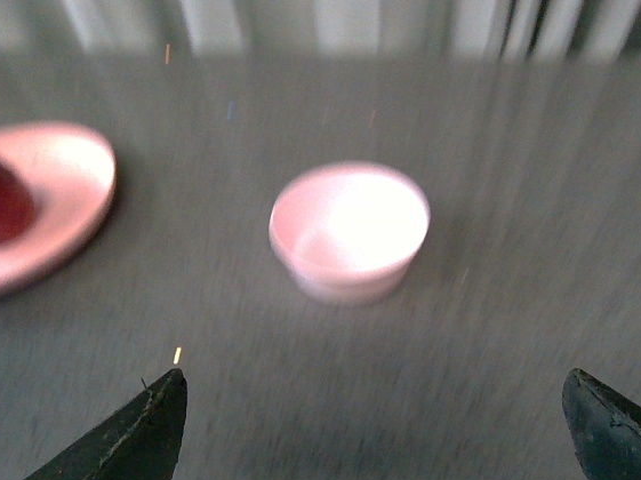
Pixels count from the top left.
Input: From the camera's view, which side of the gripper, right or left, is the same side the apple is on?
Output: Left.
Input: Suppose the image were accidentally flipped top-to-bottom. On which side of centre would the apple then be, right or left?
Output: Left.
